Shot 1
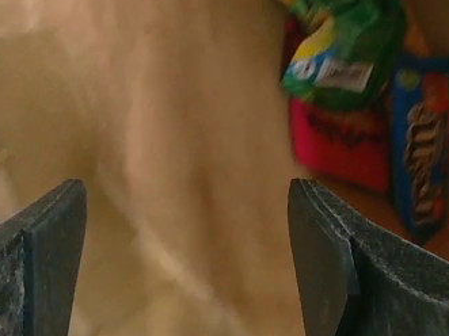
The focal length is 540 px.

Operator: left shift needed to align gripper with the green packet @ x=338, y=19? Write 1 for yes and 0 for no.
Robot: 0
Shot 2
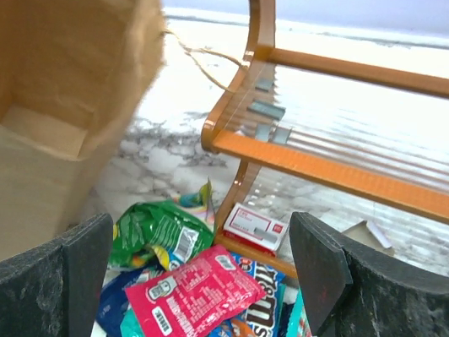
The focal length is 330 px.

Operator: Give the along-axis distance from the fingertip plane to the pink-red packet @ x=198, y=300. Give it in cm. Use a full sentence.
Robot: To be level with the pink-red packet @ x=198, y=300, the gripper must still advance 2 centimeters.
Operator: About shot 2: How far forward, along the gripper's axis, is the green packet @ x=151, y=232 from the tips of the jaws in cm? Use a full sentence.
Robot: Measured along the approach axis, the fingertips are short of the green packet @ x=151, y=232 by 9 centimeters.
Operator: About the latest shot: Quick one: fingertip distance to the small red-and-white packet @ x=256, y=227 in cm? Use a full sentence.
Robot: The small red-and-white packet @ x=256, y=227 is located 25 centimeters from the end effector's fingertips.
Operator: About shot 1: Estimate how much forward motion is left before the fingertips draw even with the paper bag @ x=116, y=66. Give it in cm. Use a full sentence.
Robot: Depth-wise, along the approach, the paper bag @ x=116, y=66 lies in front of the fingers by 8 centimeters.
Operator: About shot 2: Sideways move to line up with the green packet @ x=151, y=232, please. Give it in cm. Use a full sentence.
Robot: Measured sideways from the fingers, the position of the green packet @ x=151, y=232 is 6 centimeters left.
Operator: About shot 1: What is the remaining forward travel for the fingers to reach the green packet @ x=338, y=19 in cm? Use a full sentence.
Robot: Only counting the approach direction, the green packet @ x=338, y=19 is forward of the fingertip plane by 17 centimeters.
